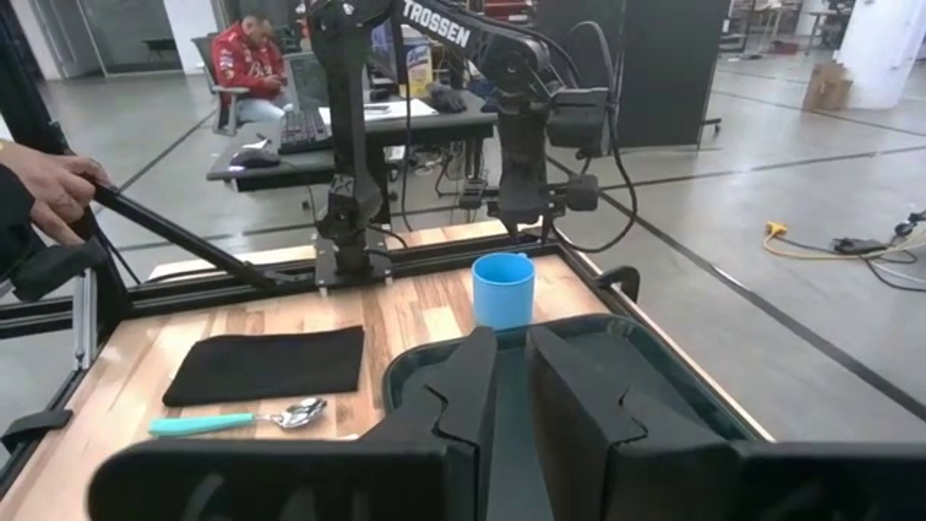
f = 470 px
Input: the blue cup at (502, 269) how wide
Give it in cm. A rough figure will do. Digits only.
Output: 8
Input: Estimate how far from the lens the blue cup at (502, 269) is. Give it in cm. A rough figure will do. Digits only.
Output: 68
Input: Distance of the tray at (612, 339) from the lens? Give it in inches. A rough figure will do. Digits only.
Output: 25
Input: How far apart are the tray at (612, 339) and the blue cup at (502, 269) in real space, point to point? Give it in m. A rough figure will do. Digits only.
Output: 0.18
